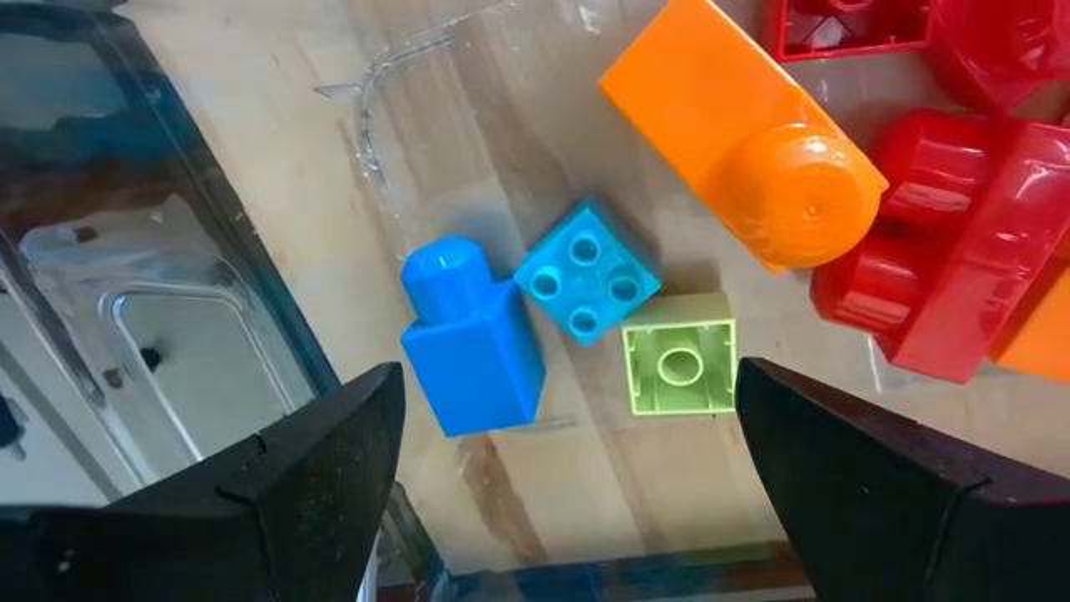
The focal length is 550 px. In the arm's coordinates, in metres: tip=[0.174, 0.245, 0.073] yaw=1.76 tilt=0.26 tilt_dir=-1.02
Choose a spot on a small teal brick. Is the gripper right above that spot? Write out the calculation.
Small teal brick: at (584, 275)
Spot straight below the gripper: (615, 282)
Gap right in the image: about -0.009 m
Gap up in the image: about 0.001 m
Image right, in the arm's axes = (cos(yaw), sin(yaw)) = (cos(1.76), sin(1.76)) = (-0.188, 0.982)
Image up, in the arm's axes = (-sin(yaw), cos(yaw)) = (-0.982, -0.188)
Move = gap right * image right + gap up * image up = -0.009 * (-0.188, 0.982) + 0.001 * (-0.982, -0.188) = (0.001, -0.009) m
Target = tip + move = (0.174, 0.245) + (0.001, -0.009) = (0.175, 0.236) m
Length of the move = sqrt(0.001^2 + (-0.009)^2) = 0.009 m
Lined up (within 0.02 m)? 0.009 < 0.02, so yes
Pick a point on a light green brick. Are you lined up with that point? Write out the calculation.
Light green brick: at (681, 363)
Spot straight below the gripper: (615, 282)
Gap right in the image: about 0.021 m
Gap up in the image: about -0.027 m
Image right, in the arm's axes = (cos(yaw), sin(yaw)) = (cos(1.76), sin(1.76)) = (-0.188, 0.982)
Image up, in the arm's axes = (-sin(yaw), cos(yaw)) = (-0.982, -0.188)
Move = gap right * image right + gap up * image up = 0.021 * (-0.188, 0.982) + (-0.027) * (-0.982, -0.188) = (0.023, 0.026) m
Target = tip + move = (0.174, 0.245) + (0.023, 0.026) = (0.197, 0.271) m
Length of the move = sqrt(0.023^2 + 0.026^2) = 0.035 m
Lined up (within 0.02 m)? 0.035 >= 0.02, so no
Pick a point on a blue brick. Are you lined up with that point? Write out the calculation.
Blue brick: at (468, 341)
Spot straight below the gripper: (615, 282)
Gap right in the image: about -0.041 m
Gap up in the image: about -0.020 m
Image right, in the arm's axes = (cos(yaw), sin(yaw)) = (cos(1.76), sin(1.76)) = (-0.188, 0.982)
Image up, in the arm's axes = (-sin(yaw), cos(yaw)) = (-0.982, -0.188)
Move = gap right * image right + gap up * image up = -0.041 * (-0.188, 0.982) + (-0.020) * (-0.982, -0.188) = (0.027, -0.037) m
Target = tip + move = (0.174, 0.245) + (0.027, -0.037) = (0.201, 0.208) m
Length of the move = sqrt(0.027^2 + (-0.037)^2) = 0.046 m
Lined up (within 0.02 m)? 0.046 >= 0.02, so no
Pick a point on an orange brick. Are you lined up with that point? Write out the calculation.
Orange brick: at (746, 136)
Spot straight below the gripper: (615, 282)
Gap right in the image: about 0.027 m
Gap up in the image: about 0.045 m
Image right, in the arm's axes = (cos(yaw), sin(yaw)) = (cos(1.76), sin(1.76)) = (-0.188, 0.982)
Image up, in the arm's axes = (-sin(yaw), cos(yaw)) = (-0.982, -0.188)
Move = gap right * image right + gap up * image up = 0.027 * (-0.188, 0.982) + 0.045 * (-0.982, -0.188) = (-0.049, 0.018) m
Target = tip + move = (0.174, 0.245) + (-0.049, 0.018) = (0.125, 0.263) m
Length of the move = sqrt((-0.049)^2 + 0.018^2) = 0.052 m
Lined up (within 0.02 m)? 0.052 >= 0.02, so no
